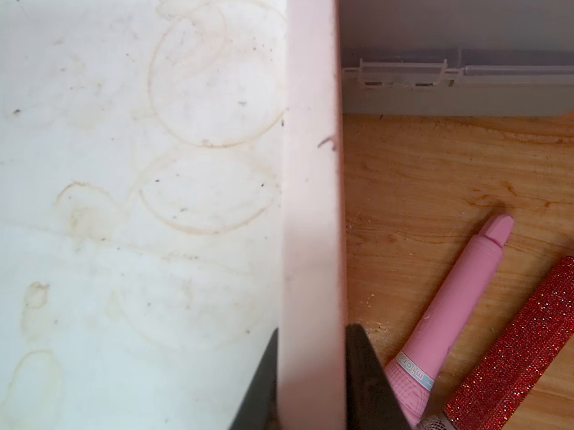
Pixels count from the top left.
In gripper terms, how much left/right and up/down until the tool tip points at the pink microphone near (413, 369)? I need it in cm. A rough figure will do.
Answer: 8 to the right, then 19 down
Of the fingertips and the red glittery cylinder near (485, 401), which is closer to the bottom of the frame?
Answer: the red glittery cylinder near (485, 401)
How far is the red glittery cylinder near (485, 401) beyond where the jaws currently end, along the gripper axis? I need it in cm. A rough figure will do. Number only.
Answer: 9
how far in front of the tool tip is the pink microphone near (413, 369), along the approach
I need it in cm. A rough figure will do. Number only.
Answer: 11
